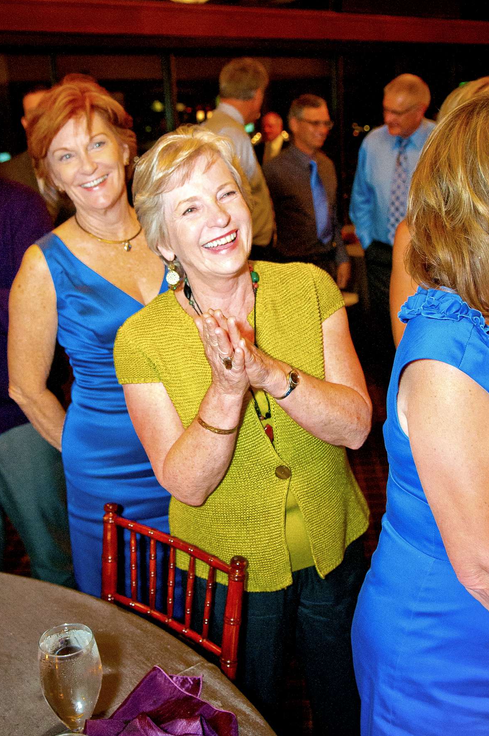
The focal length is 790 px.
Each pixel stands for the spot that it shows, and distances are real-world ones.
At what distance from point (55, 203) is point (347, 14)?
528 centimetres

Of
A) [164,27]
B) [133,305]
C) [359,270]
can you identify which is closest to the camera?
[133,305]

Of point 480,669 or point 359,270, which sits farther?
point 359,270

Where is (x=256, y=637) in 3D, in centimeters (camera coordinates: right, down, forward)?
(3, 59, 173)

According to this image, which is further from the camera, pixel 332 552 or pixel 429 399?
pixel 332 552

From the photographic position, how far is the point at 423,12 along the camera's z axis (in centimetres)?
766

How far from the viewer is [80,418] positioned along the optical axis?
231cm

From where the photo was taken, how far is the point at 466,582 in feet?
4.28

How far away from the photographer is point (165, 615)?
1.67m

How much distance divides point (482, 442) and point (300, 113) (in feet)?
15.1

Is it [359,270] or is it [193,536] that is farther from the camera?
[359,270]

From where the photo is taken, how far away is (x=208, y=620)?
62.0 inches

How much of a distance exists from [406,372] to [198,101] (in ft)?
17.3

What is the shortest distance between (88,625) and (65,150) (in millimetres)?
1384

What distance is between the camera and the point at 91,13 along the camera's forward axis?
5.28 m

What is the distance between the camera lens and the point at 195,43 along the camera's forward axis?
5.85m

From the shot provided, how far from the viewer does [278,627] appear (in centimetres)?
174

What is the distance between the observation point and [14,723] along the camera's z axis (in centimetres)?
122

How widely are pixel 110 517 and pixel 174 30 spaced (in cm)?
483

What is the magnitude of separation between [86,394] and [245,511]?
0.79 m

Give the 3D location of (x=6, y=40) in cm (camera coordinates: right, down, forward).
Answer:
(-151, -208, 497)

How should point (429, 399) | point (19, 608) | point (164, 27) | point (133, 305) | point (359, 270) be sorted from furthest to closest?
point (359, 270) → point (164, 27) → point (133, 305) → point (19, 608) → point (429, 399)

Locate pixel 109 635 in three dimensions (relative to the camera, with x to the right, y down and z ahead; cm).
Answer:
(-24, 48, 143)
